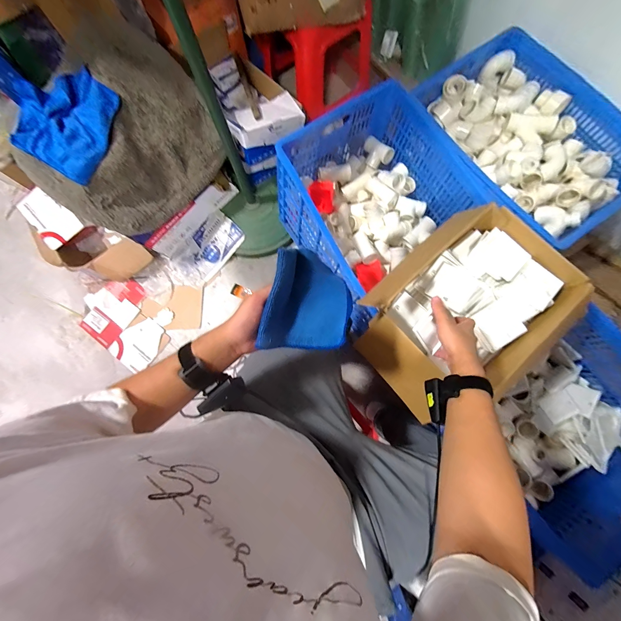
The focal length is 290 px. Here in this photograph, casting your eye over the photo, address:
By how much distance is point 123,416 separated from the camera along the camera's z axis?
341 mm

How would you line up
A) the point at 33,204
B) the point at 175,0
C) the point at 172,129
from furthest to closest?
1. the point at 33,204
2. the point at 172,129
3. the point at 175,0

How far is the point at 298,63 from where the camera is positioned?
3.157 ft

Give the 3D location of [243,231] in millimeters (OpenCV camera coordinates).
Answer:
(-281, -331, 1206)

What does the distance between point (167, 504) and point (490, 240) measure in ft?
2.422

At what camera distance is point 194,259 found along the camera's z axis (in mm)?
1211

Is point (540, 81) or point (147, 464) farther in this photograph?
point (540, 81)

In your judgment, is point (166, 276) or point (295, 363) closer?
point (295, 363)

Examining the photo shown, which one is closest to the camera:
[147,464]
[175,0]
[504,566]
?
[147,464]

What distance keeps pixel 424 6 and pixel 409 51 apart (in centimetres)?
12.5

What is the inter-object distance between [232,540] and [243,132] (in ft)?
3.578

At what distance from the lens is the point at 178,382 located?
1.288 feet

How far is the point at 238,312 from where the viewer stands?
15.81 inches

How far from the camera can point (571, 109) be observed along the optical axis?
2.956 ft

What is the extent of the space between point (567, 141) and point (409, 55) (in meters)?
0.624

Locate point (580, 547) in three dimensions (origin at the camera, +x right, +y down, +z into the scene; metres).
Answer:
(0.671, 0.590, 0.712)

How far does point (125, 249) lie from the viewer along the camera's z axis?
1099 millimetres

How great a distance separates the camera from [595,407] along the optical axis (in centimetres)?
84.7

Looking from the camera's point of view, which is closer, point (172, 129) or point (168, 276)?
point (172, 129)

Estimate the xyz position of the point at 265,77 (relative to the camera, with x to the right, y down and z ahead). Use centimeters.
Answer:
(-17.0, -88.7, 109.0)

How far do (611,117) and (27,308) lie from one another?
85.81 inches

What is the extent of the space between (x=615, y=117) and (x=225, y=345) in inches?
49.70

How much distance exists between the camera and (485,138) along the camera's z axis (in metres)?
0.924
